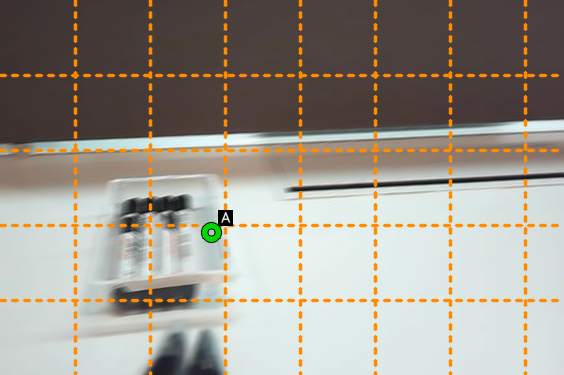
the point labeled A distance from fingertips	342 mm.
